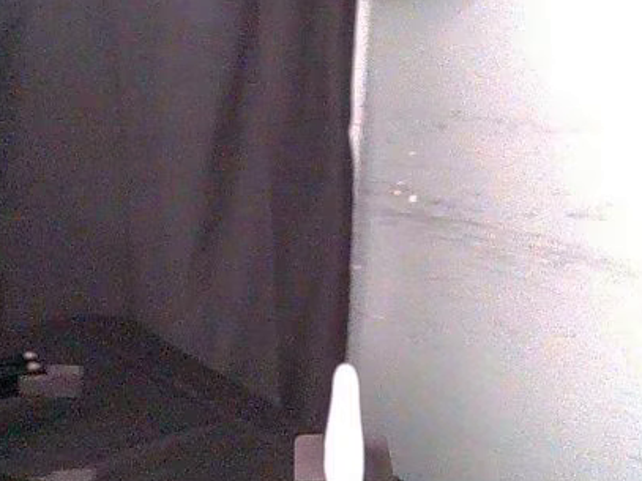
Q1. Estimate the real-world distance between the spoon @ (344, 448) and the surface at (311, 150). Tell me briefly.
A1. About 737mm.

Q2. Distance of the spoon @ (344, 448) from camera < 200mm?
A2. yes

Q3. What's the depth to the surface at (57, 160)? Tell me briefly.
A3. Close to 744mm.

